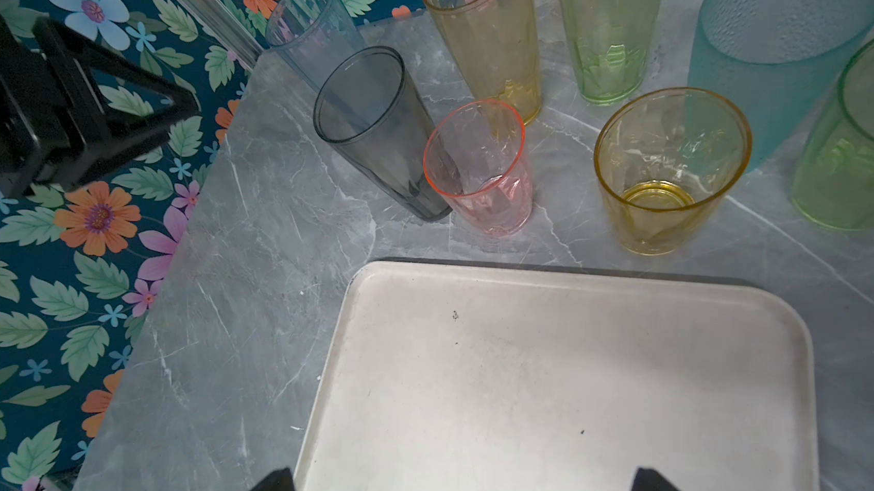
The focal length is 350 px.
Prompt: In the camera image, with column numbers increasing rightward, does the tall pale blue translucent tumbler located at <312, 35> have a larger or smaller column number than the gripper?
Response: smaller

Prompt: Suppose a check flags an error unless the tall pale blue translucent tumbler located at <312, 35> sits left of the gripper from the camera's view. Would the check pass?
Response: yes

